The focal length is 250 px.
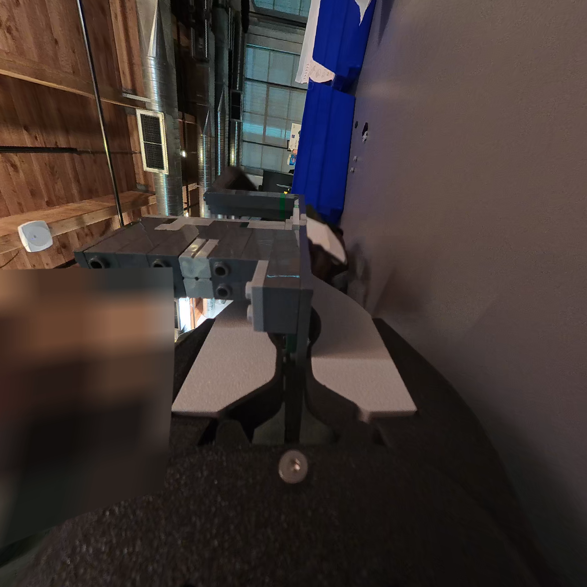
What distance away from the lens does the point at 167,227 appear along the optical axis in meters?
0.099

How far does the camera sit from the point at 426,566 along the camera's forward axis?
1.50 inches

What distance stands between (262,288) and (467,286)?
0.109 meters

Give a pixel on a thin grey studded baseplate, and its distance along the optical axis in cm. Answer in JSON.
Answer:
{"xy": [302, 247], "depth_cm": 9.1}

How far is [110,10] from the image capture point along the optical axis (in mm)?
3065

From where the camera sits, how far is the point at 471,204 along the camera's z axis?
128 mm

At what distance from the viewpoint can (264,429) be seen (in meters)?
0.260

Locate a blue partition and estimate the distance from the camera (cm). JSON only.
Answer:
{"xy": [327, 127], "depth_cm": 48.6}

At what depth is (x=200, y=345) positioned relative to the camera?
83mm

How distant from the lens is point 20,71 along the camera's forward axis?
1985 millimetres

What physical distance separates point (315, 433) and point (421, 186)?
0.235 metres

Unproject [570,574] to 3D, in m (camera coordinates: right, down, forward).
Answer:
(0.076, 0.077, 0.068)

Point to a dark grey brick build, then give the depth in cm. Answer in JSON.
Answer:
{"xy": [222, 241], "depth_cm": 9.0}

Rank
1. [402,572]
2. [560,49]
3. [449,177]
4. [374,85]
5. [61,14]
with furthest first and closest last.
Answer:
1. [61,14]
2. [374,85]
3. [449,177]
4. [560,49]
5. [402,572]

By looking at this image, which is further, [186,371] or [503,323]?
[503,323]

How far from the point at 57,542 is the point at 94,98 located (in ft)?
14.661

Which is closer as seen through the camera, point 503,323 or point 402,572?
point 402,572

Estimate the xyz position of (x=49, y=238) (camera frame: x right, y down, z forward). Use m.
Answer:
(-2.271, -0.512, 2.297)

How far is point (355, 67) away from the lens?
19.68 inches

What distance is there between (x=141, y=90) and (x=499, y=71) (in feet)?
15.674
